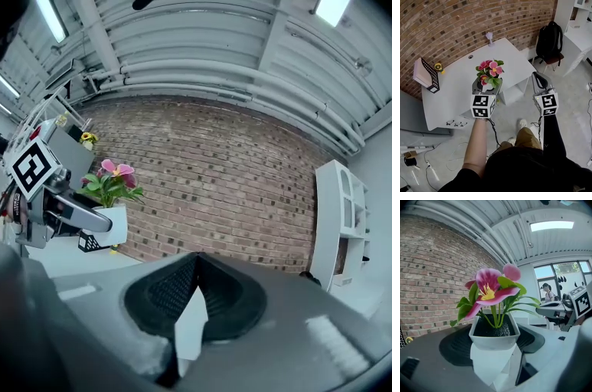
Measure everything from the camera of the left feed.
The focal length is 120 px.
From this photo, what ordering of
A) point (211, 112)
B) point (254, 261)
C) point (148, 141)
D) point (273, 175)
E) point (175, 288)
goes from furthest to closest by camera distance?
1. point (211, 112)
2. point (148, 141)
3. point (273, 175)
4. point (254, 261)
5. point (175, 288)

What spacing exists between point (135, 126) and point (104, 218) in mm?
1324

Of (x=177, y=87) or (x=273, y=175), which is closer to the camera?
(x=273, y=175)

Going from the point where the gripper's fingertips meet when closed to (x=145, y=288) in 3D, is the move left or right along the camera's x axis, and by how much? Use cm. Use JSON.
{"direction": "left", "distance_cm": 2.2}

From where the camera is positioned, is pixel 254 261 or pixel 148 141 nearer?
pixel 254 261

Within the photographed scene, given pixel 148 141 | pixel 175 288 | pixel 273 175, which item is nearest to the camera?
pixel 175 288

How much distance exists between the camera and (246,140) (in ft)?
3.328

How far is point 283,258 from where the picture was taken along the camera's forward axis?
2.555 ft

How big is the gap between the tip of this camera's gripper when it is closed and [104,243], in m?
0.149

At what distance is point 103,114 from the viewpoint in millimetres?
1158

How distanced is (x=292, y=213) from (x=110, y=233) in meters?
1.238

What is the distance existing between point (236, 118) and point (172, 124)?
27.42 inches

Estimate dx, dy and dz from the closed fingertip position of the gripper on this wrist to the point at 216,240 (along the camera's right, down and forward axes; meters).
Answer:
(0.156, 0.283, 0.717)

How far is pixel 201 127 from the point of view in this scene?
1.045m

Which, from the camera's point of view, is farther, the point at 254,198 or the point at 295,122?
the point at 295,122

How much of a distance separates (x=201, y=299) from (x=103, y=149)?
1586 mm

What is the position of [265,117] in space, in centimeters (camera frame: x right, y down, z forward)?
(84.3, -94.8, 110.7)

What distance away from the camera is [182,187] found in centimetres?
91.2

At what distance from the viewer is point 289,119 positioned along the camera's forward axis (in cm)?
107.8

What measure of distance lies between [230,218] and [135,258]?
80.9 centimetres

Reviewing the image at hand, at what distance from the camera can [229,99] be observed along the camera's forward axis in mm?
1154

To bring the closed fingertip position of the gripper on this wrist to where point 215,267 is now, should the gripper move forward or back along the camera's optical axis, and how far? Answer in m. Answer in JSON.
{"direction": "back", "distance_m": 0.025}

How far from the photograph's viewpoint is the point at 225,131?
1036 millimetres

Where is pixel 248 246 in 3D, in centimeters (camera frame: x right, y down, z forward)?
(40.5, 39.0, 81.1)

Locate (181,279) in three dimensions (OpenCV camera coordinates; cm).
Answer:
(-1.2, 6.6, 8.0)

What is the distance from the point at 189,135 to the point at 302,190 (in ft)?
4.095

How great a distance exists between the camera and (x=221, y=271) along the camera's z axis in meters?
0.076
